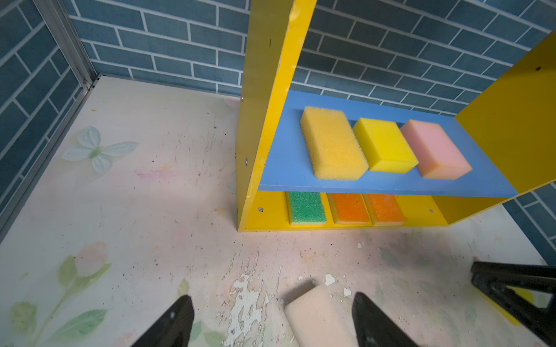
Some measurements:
Q1. Which of the small yellow sponge at pixel [338, 162] or the green sponge at pixel [305, 210] could a straight wire from the camera reach only using the longer length?
A1. the green sponge

Q2. Would pulling the small yellow sponge at pixel [338, 162] toward the pink sponge at pixel [443, 163] mean dragging it to the right in the image?
A2. yes

Q3. After releasing the orange sponge at pixel [348, 207], which way in the camera image should the wrist move to get to the pink sponge at pixel [443, 163], left or right?
A3. right

Q4. Is the gripper's left side, from the camera's view, the side facing the small yellow sponge at pixel [338, 162]?
A4. no

